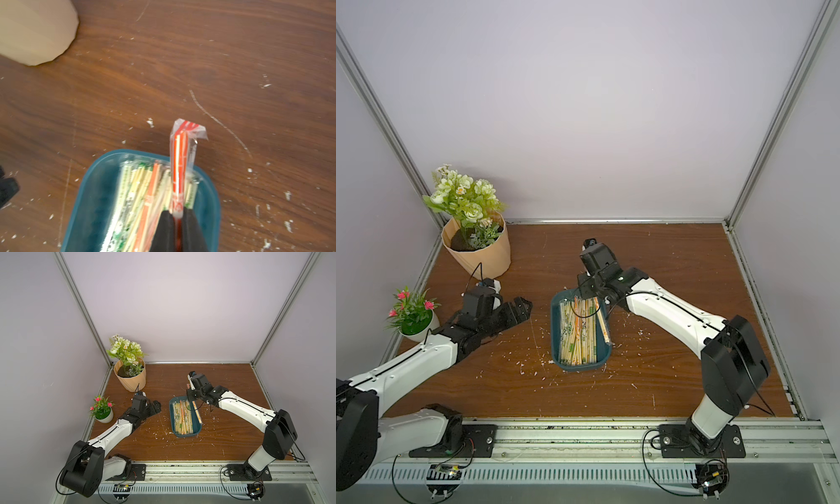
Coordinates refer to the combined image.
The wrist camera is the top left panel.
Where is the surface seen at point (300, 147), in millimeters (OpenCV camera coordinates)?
(210, 31, 261)

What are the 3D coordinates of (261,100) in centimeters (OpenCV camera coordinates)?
(16.4, -4.2, 29.1)

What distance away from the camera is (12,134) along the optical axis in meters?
0.31

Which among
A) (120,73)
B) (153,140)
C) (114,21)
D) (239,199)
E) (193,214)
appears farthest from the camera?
(114,21)

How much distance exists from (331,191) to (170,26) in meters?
0.39

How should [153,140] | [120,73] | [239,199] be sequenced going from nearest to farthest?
1. [239,199]
2. [153,140]
3. [120,73]

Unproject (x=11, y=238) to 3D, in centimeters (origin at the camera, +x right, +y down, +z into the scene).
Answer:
(-24.2, 16.2, 25.2)

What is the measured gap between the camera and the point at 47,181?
0.28 meters

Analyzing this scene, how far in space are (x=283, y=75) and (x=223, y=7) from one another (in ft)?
0.63

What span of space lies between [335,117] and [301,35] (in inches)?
6.50

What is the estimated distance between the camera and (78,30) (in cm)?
37.2

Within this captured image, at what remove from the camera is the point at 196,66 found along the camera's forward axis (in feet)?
1.06

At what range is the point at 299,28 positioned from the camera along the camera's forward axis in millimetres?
332

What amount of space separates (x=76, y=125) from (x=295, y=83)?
0.40 metres

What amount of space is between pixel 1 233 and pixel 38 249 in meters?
0.07

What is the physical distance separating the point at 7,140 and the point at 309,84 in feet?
1.83

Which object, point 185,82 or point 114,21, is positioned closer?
point 185,82

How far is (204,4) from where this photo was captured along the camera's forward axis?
370 mm

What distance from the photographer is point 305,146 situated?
260mm

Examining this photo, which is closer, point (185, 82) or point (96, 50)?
point (185, 82)

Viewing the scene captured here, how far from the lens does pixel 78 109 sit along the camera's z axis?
1.034 feet

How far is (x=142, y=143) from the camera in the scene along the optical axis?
0.28 meters

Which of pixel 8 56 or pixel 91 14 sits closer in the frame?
pixel 8 56
